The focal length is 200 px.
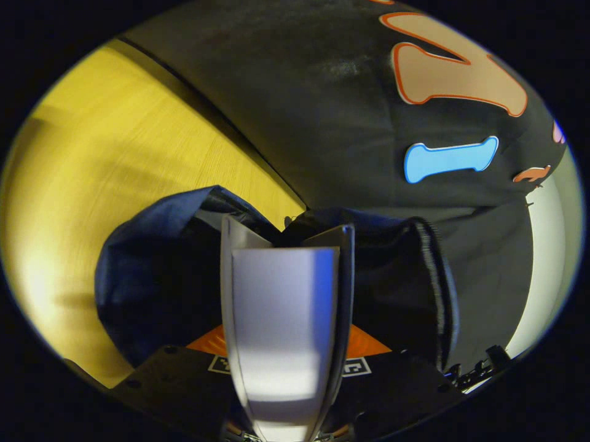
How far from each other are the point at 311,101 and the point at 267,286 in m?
0.297

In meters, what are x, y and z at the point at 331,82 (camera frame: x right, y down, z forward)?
(0.052, -0.216, 0.204)

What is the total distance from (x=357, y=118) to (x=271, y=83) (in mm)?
149

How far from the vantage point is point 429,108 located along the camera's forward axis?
0.212 meters

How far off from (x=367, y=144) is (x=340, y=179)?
0.142 meters

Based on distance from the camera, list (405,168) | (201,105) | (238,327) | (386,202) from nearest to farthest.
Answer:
(238,327) < (201,105) < (405,168) < (386,202)

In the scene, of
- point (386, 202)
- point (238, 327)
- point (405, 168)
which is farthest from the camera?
point (386, 202)

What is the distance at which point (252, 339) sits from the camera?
0.059 meters

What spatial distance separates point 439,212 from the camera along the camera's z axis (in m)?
0.560

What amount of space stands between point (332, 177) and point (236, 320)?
0.439m

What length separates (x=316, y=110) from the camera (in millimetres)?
265

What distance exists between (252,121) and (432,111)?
314 millimetres

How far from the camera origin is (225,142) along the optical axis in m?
0.367

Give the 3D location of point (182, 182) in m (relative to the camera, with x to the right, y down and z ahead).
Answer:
(-0.178, -0.071, 0.270)

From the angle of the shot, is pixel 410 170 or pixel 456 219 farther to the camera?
pixel 456 219

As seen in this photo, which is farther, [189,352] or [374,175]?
[374,175]

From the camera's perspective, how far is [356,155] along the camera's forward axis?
366 mm

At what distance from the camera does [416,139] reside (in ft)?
0.942

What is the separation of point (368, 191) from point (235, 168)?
33.8 centimetres

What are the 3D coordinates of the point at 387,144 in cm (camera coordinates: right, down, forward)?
(17.5, -16.4, 31.7)

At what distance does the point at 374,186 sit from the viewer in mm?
466

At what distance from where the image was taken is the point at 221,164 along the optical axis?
0.357 metres

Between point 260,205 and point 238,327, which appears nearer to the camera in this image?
point 238,327
